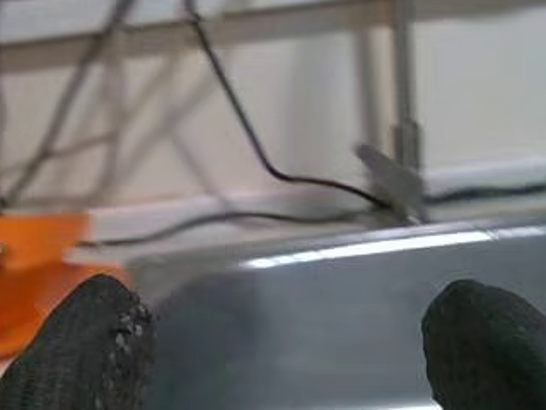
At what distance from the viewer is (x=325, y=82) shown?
68.0cm

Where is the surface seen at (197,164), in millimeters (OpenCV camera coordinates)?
(-78, -39, 693)

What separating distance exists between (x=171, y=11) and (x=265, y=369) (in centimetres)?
33.5

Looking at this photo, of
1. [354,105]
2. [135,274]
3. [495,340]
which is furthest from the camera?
[354,105]

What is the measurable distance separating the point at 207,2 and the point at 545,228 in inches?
14.04

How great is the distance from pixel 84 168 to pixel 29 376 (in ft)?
2.09

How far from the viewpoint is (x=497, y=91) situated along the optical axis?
686mm

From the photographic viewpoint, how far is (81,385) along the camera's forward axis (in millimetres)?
71

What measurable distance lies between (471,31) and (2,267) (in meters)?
0.48

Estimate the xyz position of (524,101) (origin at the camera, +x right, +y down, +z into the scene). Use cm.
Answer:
(24.1, -9.8, 69.0)

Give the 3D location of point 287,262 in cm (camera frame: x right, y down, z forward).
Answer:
(1.1, 5.1, 60.6)

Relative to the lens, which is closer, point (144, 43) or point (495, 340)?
point (495, 340)

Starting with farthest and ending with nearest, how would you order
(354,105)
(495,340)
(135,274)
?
(354,105)
(135,274)
(495,340)

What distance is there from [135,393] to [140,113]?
1.992 feet

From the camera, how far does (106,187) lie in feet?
2.27

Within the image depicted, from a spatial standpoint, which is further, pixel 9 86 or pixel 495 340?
pixel 9 86

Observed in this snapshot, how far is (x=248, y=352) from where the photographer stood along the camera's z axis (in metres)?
0.61

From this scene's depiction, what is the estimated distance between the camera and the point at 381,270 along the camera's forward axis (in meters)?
0.61

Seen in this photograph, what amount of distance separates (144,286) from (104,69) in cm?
22.5

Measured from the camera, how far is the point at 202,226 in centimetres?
68.7

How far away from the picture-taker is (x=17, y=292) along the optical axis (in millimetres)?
454

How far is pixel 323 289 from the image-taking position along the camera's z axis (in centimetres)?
61.3

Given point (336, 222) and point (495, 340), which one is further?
point (336, 222)
